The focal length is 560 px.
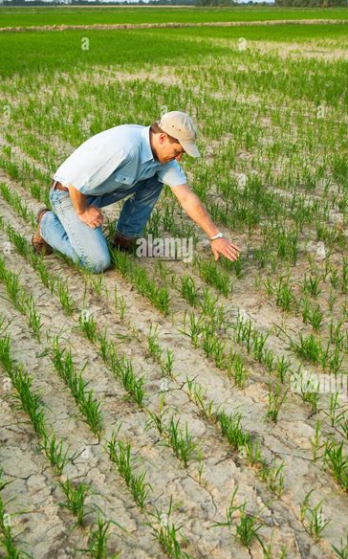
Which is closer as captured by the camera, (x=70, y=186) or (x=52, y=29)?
(x=70, y=186)

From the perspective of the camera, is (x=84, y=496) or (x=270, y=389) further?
(x=270, y=389)

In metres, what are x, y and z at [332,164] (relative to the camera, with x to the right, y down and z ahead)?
(1.86, -1.36, 6.60)

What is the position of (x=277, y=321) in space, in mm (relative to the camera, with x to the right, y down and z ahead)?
(657, 263, 3560)

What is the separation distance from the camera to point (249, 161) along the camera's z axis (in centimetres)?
693

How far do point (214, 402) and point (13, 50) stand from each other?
20713 millimetres

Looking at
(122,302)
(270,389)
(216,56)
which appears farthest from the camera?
(216,56)

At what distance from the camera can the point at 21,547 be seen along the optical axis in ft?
6.74

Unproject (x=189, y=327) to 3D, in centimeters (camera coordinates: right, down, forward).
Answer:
(10, 30, 350)

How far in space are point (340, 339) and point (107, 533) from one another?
171cm

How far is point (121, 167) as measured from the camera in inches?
152

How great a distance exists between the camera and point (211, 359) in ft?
10.4

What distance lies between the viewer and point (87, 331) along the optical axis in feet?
11.0

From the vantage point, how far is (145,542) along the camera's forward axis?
208 cm

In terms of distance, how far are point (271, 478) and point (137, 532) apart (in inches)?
23.7

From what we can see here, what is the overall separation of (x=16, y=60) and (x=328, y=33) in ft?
62.7

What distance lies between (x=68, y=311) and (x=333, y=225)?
8.49 ft

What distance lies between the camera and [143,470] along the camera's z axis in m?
2.40

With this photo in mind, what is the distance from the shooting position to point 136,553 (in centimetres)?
203

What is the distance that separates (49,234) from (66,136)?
3998 mm

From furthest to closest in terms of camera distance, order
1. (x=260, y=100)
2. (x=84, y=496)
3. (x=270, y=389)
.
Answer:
(x=260, y=100), (x=270, y=389), (x=84, y=496)

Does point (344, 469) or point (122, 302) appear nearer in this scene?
point (344, 469)

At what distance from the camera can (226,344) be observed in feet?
10.6
